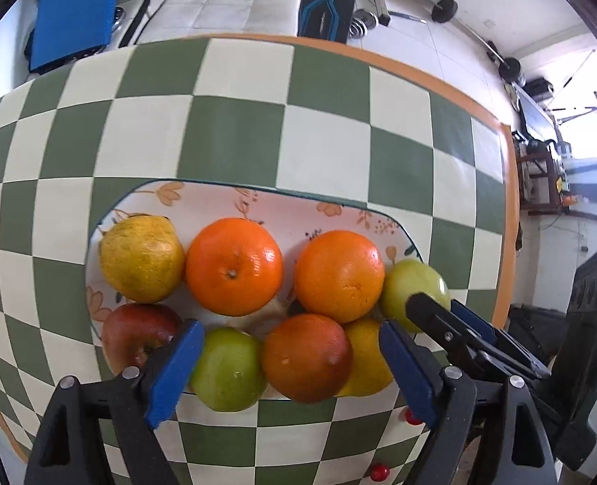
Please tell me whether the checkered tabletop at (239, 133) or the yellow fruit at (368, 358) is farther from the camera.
the checkered tabletop
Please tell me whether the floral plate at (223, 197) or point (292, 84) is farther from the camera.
point (292, 84)
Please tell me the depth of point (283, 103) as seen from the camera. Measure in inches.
~7.4 inches
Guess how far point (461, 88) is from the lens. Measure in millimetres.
~1157 millimetres
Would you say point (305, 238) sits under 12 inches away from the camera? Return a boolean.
true
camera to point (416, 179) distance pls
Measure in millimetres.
~222 millimetres
